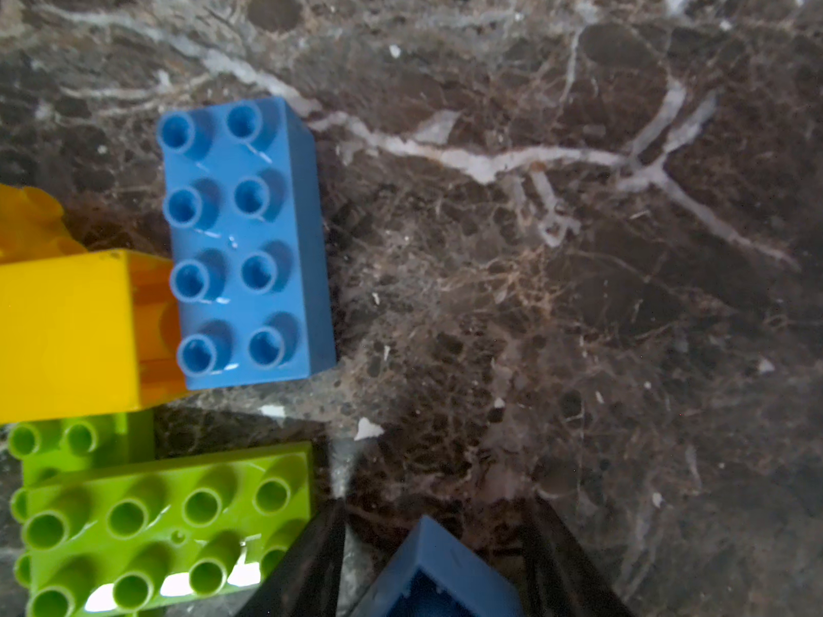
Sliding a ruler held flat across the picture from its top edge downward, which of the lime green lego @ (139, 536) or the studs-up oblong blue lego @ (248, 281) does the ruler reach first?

the studs-up oblong blue lego

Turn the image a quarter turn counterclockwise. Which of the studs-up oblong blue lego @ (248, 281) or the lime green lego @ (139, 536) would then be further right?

the lime green lego

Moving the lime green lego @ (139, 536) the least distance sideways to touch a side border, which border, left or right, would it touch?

left

